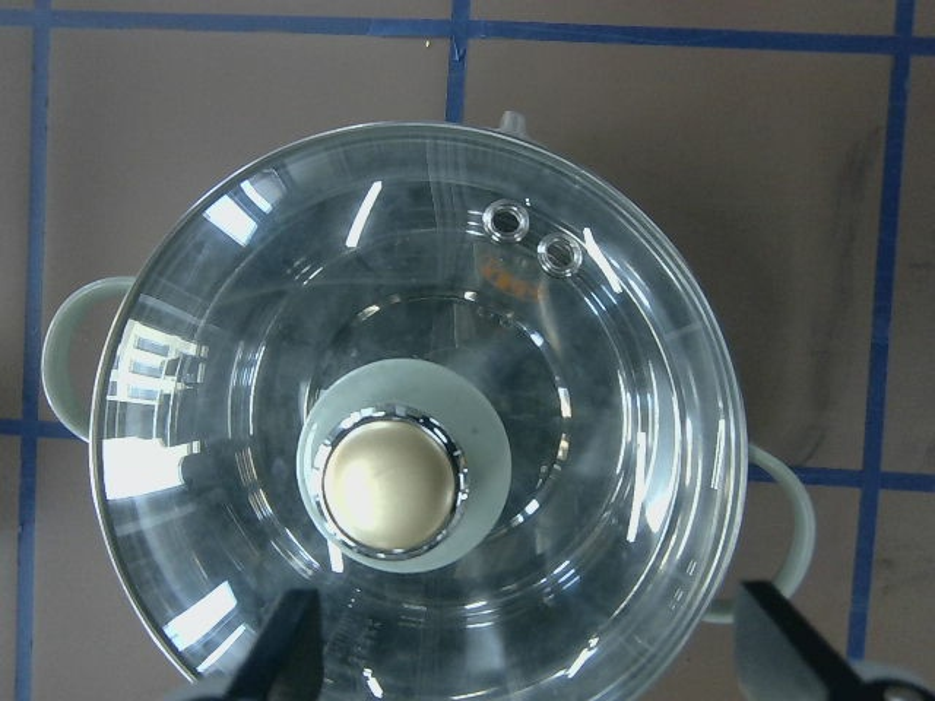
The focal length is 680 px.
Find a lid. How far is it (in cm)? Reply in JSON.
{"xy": [552, 397], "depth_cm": 33.5}
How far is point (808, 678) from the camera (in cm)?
11.2
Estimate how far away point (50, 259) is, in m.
0.392
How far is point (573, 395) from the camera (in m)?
0.329
